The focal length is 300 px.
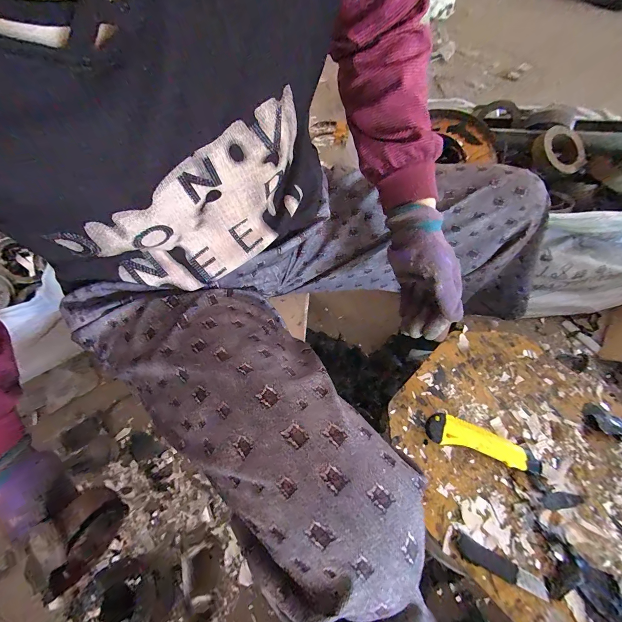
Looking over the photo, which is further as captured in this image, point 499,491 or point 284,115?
point 499,491

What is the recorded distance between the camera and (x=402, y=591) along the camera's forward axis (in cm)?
17.5

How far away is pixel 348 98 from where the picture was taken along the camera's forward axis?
0.33m

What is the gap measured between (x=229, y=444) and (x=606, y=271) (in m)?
0.97

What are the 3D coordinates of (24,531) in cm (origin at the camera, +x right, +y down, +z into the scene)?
(-32.1, 24.8, 33.7)

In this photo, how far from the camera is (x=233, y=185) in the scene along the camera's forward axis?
24.7cm

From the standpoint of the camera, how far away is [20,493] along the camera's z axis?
339 millimetres

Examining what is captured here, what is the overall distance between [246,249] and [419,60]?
0.26 metres

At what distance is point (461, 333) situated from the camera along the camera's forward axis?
20.78 inches

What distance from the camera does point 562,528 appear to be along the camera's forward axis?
0.37 metres

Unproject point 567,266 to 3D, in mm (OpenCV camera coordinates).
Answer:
(613, -107, 716)

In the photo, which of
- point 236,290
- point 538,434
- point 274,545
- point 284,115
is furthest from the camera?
point 538,434

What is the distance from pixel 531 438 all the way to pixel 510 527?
0.13 m

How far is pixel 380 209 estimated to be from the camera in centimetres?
44.3

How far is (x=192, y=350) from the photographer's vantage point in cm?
27.1

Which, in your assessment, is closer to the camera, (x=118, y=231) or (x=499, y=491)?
(x=118, y=231)

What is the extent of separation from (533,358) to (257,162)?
1.780ft

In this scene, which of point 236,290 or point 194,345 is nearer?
point 194,345

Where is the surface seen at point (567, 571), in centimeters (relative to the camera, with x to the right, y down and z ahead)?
(29.9, 30.3, 34.9)

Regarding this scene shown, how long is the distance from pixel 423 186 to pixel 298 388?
0.25m

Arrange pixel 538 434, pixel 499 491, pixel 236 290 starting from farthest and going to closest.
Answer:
pixel 538 434, pixel 499 491, pixel 236 290

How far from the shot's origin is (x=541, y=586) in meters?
0.35

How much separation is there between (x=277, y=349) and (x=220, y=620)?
0.56m
